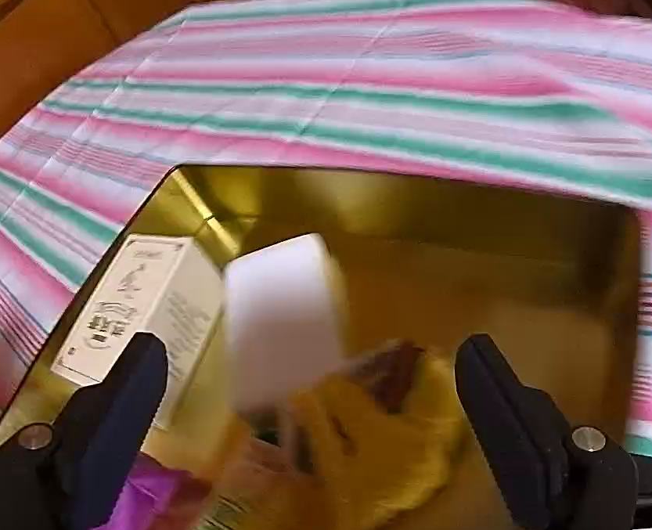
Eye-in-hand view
- How much distance separates the camera from the shiny gold tray near (429, 226)? I need it in mm.
- around 240 millimetres
- Need depth of the purple packet near (140, 515) from the camera. I need it in mm.
- around 185 millimetres
- Depth to the blurred yellow packet near (390, 438), please. I need it in mm.
- around 156 millimetres
- Checking: how far is the white block near (280, 320) from my camera right now? I need it in mm.
- around 235 millimetres
- Depth to the cream carton near (140, 311), please. I need it in mm.
- around 224 millimetres
- Tell me the distance between the camera and the surface at (312, 121). I need it in mm.
- around 346 millimetres
- So how far is the purple packet near (140, 515) from the shiny gold tray near (429, 226)? I need it in mm.
- around 197 millimetres
